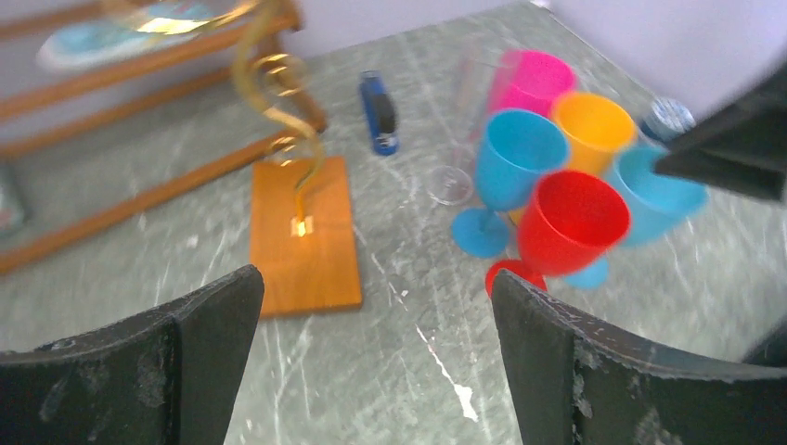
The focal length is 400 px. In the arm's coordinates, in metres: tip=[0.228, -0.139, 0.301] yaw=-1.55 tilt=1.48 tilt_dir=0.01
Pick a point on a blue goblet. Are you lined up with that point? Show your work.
Blue goblet: pixel (522, 152)
Going straight down, the gripper lands at: (349, 409)
Gap right in the image ≈ 0.164 m
Gap up in the image ≈ 0.240 m
Image right, in the arm's axes = (cos(yaw), sin(yaw)) = (cos(-1.55), sin(-1.55)) = (0.021, -1.000)
Image up, in the arm's axes = (-sin(yaw), cos(yaw)) = (1.000, 0.021)
Move = gap right × image right + gap up × image up = 0.164 × (0.021, -1.000) + 0.240 × (1.000, 0.021) = (0.243, -0.159) m
Goal = tip + move = (0.228, -0.139) + (0.243, -0.159) = (0.471, -0.298) m
Distance to move = √(0.243² + (-0.159)²) = 0.290 m
Lined up (within 0.02 m)? 0.290 ≥ 0.02, so no
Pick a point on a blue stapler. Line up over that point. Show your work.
Blue stapler: pixel (378, 106)
Going straight down, the gripper lands at: (349, 409)
Gap right in the image ≈ 0.009 m
Gap up in the image ≈ 0.372 m
Image right, in the arm's axes = (cos(yaw), sin(yaw)) = (cos(-1.55), sin(-1.55)) = (0.021, -1.000)
Image up, in the arm's axes = (-sin(yaw), cos(yaw)) = (1.000, 0.021)
Move = gap right × image right + gap up × image up = 0.009 × (0.021, -1.000) + 0.372 × (1.000, 0.021) = (0.372, -0.001) m
Goal = tip + move = (0.228, -0.139) + (0.372, -0.001) = (0.600, -0.140) m
Distance to move = √(0.372² + (-0.001)²) = 0.372 m
Lined up before the move (within 0.02 m)? 0.372 ≥ 0.02, so no
